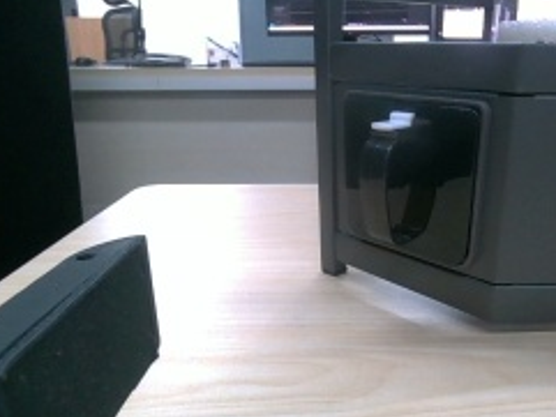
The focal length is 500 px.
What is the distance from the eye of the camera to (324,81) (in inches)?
10.64

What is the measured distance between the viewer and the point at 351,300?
10.79 inches

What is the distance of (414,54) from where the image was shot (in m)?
0.224

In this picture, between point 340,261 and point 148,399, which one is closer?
point 148,399

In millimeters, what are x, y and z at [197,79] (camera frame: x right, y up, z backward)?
(-240, 396, -1598)

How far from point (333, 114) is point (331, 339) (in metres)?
0.118

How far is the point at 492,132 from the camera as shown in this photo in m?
0.202

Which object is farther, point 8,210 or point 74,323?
point 8,210

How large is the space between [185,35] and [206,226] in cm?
276.5

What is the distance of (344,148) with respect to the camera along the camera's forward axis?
0.885 feet

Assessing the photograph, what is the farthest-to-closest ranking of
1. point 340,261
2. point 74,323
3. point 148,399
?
point 340,261
point 148,399
point 74,323

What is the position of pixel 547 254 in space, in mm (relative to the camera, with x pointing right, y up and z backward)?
(122, -21, -213)

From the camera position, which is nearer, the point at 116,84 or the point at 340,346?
the point at 340,346

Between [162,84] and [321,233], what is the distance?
1.410m

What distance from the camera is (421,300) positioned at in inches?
10.59

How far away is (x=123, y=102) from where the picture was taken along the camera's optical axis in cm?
163.9

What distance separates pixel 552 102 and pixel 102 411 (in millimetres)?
193

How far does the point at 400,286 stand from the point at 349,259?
34 millimetres

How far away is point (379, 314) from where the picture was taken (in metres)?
0.257

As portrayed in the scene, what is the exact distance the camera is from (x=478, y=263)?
222 mm

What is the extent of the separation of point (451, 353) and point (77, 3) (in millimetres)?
3312

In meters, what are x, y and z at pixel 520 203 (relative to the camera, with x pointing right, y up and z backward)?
(0.105, 0.002, -0.206)

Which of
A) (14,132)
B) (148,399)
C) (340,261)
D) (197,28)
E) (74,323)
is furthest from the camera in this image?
(197,28)
